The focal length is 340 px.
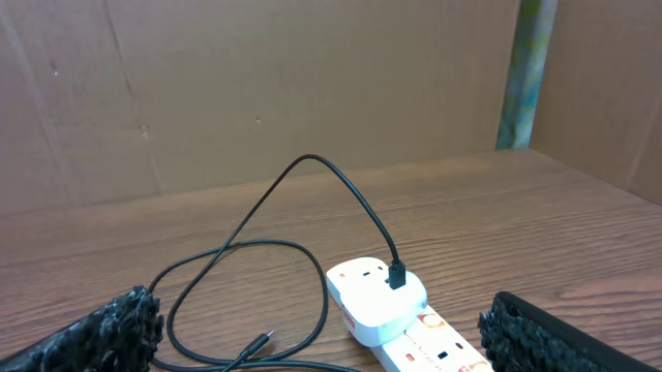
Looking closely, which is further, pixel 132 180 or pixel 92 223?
pixel 132 180

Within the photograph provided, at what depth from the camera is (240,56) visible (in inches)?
21.06

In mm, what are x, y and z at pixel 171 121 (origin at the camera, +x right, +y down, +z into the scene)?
(-262, -106, 557)

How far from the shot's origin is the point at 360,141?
2.041 feet

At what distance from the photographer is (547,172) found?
0.56 metres

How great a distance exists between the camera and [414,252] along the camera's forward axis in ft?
1.31

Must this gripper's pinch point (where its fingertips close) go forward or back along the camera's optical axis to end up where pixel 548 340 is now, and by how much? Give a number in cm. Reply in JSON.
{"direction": "back", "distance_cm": 2.5}

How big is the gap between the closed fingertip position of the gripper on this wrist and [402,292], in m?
0.19

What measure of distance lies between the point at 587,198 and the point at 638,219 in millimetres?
64

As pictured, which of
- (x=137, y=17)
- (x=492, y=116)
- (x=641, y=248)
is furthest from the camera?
(x=492, y=116)

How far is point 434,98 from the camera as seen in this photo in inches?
24.13

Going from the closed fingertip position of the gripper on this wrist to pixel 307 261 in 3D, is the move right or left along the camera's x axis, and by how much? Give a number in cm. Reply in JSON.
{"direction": "left", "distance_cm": 2.4}

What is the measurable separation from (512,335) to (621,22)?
0.61 meters

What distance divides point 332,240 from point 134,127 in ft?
1.26

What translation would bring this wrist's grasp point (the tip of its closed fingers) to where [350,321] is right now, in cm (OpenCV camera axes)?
(1.8, 7.5, 17.4)

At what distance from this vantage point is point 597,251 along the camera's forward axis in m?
0.38

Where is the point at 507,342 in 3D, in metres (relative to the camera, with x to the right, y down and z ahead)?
(0.046, 0.041, 0.086)

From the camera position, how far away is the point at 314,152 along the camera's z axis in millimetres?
618

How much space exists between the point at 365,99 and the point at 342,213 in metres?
0.22

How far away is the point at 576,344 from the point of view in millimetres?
64

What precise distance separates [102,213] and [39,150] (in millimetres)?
143

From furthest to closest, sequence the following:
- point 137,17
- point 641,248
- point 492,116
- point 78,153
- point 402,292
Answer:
point 492,116
point 78,153
point 137,17
point 641,248
point 402,292

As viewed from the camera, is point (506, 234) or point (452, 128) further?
point (452, 128)

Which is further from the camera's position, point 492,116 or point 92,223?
point 492,116

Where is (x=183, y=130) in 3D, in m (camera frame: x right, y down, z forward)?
(-0.245, -0.092, 0.567)

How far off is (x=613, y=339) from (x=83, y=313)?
0.50 m

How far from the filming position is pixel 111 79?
51.9 cm
